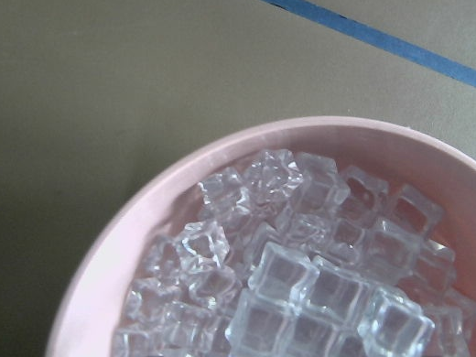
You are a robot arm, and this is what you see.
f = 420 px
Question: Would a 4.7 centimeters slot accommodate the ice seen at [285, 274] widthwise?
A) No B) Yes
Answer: B

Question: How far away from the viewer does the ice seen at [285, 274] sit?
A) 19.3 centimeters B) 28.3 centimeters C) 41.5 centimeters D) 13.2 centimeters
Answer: A

